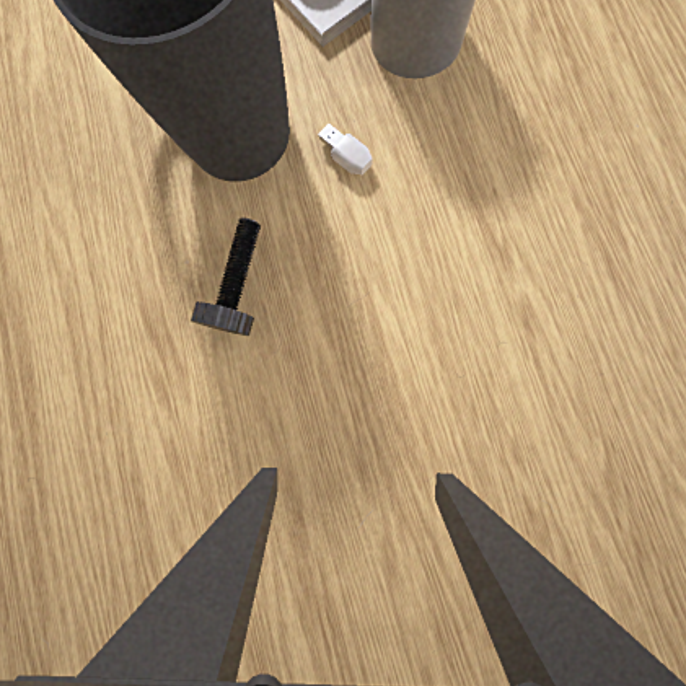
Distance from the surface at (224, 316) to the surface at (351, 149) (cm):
11.0 centimeters
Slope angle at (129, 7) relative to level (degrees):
87°
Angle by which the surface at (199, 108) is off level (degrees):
87°
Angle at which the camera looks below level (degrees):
84°
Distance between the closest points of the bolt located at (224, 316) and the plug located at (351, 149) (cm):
5.5 centimeters
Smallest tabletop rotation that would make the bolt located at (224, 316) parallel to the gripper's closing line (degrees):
78°
